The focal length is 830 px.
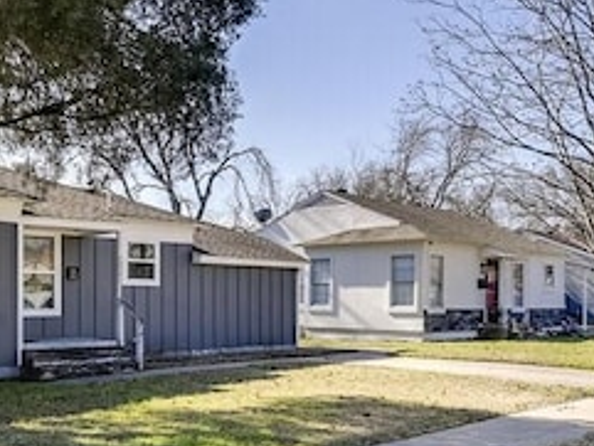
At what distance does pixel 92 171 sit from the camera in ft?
35.2

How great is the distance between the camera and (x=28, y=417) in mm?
8601

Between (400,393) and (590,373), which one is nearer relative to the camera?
(400,393)

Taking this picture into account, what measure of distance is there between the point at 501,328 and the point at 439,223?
3663mm

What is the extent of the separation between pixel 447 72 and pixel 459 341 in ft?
28.6

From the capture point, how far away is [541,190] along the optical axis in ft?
69.5

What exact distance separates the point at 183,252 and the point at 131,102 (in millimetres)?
8076

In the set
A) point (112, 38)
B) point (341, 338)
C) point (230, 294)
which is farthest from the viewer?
point (341, 338)

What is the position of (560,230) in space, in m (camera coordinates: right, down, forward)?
(8.10, 0.34, 27.28)

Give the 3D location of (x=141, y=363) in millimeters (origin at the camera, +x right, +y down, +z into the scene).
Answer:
(-2805, 2527, 14486)

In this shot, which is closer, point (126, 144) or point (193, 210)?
point (126, 144)

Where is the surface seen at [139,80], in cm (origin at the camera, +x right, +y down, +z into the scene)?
(-171, -152, 893)

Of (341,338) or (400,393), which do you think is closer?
(400,393)

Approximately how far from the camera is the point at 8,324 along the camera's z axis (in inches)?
486

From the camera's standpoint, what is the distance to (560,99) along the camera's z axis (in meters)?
17.0

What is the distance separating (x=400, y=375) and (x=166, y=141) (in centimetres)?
594

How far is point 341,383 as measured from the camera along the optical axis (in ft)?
40.8

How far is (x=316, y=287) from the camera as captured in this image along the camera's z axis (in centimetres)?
2477

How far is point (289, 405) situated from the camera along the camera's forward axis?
9.93 m

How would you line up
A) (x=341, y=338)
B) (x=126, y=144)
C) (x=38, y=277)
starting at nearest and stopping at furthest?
(x=126, y=144) < (x=38, y=277) < (x=341, y=338)

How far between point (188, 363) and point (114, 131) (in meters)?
6.67

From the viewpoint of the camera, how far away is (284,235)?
84.6 feet

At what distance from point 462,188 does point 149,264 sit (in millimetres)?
30084
